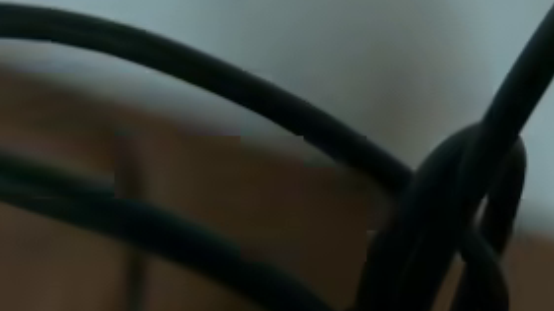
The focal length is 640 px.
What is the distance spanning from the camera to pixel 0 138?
229 mm

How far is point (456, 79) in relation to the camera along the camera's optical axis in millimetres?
253

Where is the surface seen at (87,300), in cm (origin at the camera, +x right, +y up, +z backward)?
(-6.0, -4.7, -21.4)

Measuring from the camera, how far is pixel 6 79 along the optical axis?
23.8 cm

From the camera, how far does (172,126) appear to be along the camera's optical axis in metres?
0.247

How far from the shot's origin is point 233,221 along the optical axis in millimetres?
237

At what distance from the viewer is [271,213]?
243mm

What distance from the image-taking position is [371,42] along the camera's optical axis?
24.8 cm

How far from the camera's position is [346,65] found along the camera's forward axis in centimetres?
24.9

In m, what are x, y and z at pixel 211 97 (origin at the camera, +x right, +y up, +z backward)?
(-0.024, 0.023, -0.259)

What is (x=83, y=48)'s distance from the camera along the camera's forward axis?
24.3 cm

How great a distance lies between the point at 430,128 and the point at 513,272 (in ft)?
0.236

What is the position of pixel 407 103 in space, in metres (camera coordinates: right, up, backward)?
(0.053, 0.021, -0.254)
